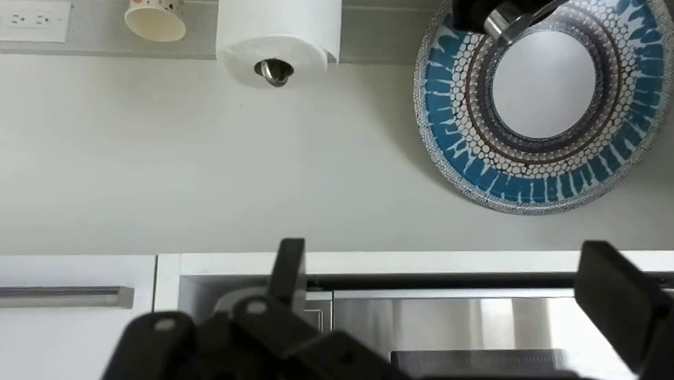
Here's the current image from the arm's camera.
the spot at pixel (101, 363) depth estimate (millimetres)	401
camera-to-spot at pixel (116, 267) distance (millimetres)	421
depth of the spot at pixel (372, 36) (millimetres)	870
the spot at pixel (115, 338) depth value (millimetres)	406
the spot at pixel (399, 83) depth (millimetres)	865
the spot at pixel (21, 236) observed depth (millimetres)	777
depth at the spot at pixel (470, 101) (millimetres)	780
the spot at pixel (116, 267) → the spot at pixel (470, 101) length (millimetres)	565
